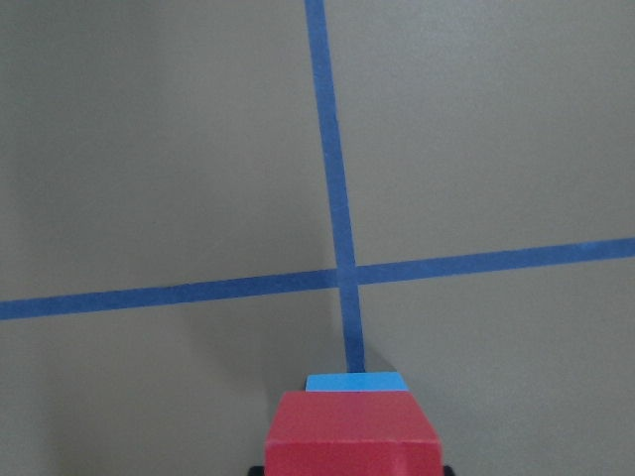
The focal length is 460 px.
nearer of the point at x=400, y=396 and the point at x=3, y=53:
The point at x=400, y=396.
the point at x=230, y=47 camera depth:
9.5 in.
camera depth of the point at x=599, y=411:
9.4 in.
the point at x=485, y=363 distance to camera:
9.5 in.
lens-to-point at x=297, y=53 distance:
9.5 in.
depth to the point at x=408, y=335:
9.5 in.
